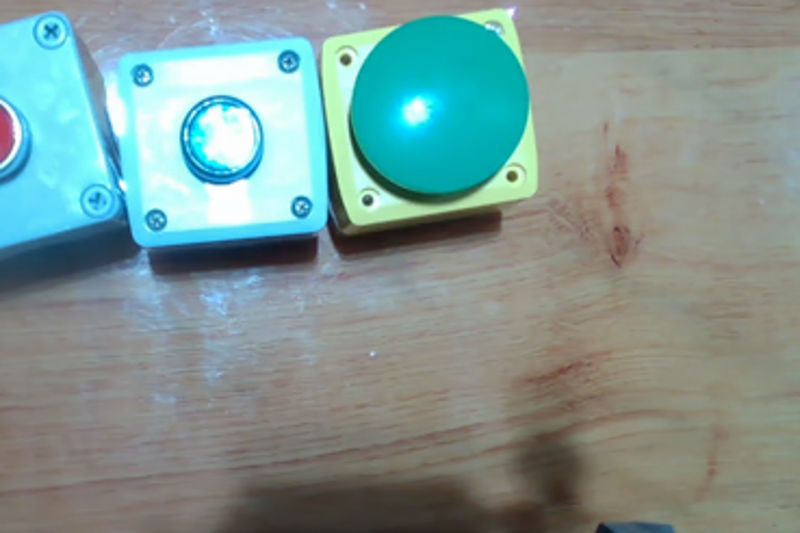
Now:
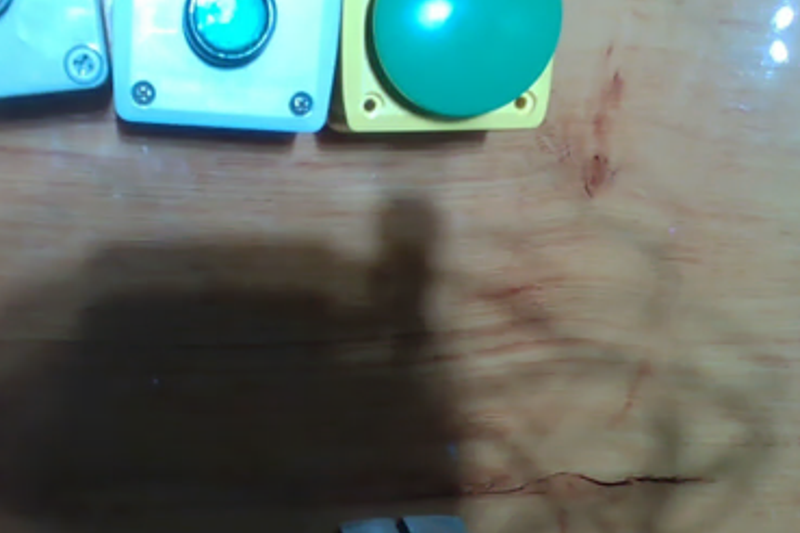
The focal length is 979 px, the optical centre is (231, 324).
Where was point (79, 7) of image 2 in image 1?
[89, 154]
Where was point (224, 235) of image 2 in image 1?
[265, 354]
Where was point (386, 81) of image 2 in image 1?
[377, 174]
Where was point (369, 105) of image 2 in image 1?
[367, 200]
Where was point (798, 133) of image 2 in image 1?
out of view
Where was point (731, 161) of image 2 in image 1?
[756, 211]
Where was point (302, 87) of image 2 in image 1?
[300, 192]
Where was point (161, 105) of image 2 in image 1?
[173, 228]
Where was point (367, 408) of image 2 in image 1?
[436, 509]
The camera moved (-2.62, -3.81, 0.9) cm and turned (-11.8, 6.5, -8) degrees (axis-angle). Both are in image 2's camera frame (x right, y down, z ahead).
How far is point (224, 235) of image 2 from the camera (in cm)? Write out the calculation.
Match in image 1: (265, 354)
Lens distortion: small
Corrected for the turn = (265, 354) rotated by (11.8, -6.5, 8) degrees = (163, 148)
Disparity in y = 148 - 235 = -87 px
Pixels from centre = 148 - 324 = -176 px
Depth = (focal length × move down - pixels from centre × move ahead) / disparity = (979 × (-3.81) - (-176) × 0.9) / (-87) = (-3729.99 - (-158.4)) / (-87) = -3571.59 / (-87) = 41.1 cm
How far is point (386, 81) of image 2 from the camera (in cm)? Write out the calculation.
Match in image 1: (377, 174)
Lens distortion: small
Corrected for the turn = (377, 174) rotated by (11.8, -6.5, 8) degrees = (304, -23)
Disparity in y = -23 - 81 = -104 px
Pixels from centre = -23 - 324 = -347 px
Depth = (focal length × move down - pixels from centre × move ahead) / disparity = (979 × (-3.81) - (-347) × 0.9) / (-104) = (-3729.99 - (-312.3)) / (-104) = -3417.69 / (-104) = 32.9 cm
